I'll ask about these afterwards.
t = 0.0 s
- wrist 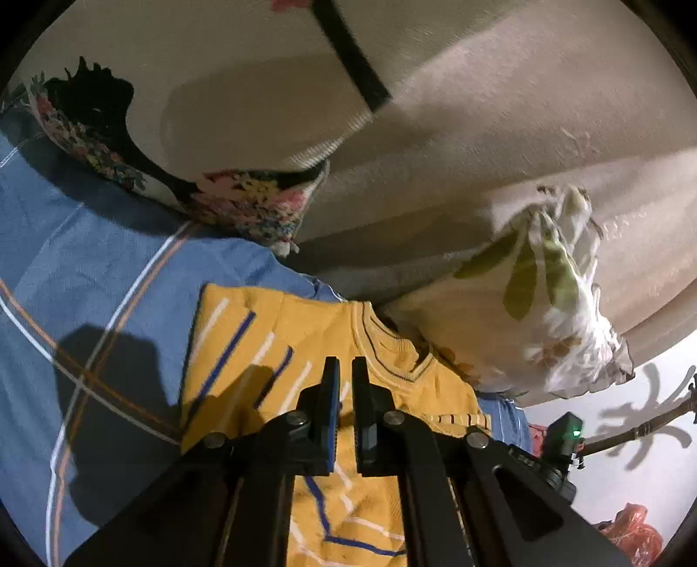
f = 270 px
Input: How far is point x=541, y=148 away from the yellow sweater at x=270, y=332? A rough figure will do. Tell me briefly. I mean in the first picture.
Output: I get 9 inches.
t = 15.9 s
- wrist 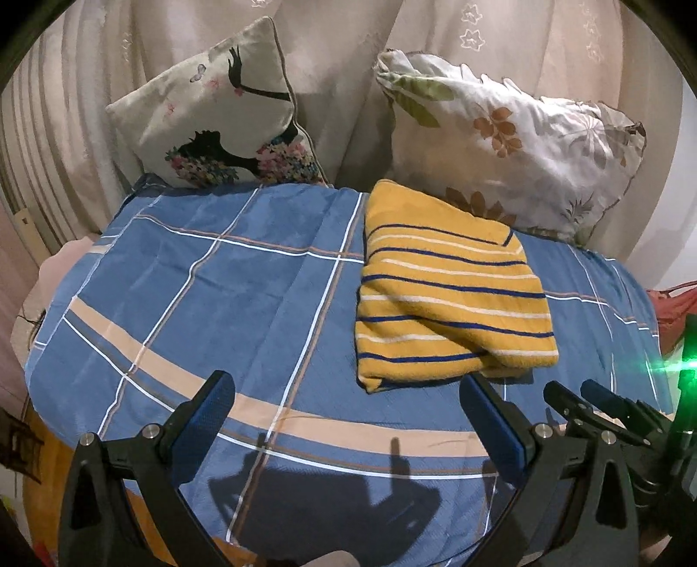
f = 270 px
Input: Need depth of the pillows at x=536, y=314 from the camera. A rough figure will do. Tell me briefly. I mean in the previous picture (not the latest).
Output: Estimated at 8 inches.
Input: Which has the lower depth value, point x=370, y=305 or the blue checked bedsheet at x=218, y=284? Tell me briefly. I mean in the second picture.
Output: The nearer one is point x=370, y=305.
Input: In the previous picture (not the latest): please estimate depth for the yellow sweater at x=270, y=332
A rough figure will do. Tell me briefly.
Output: 7 inches, roughly.
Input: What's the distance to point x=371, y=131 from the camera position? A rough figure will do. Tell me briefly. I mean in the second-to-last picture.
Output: 7 inches.
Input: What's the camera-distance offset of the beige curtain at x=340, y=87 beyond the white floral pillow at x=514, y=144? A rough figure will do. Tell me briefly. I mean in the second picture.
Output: Around 2 inches, I think.
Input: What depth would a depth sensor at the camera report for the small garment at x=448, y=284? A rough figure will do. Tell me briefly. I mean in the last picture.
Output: Maybe 9 inches.
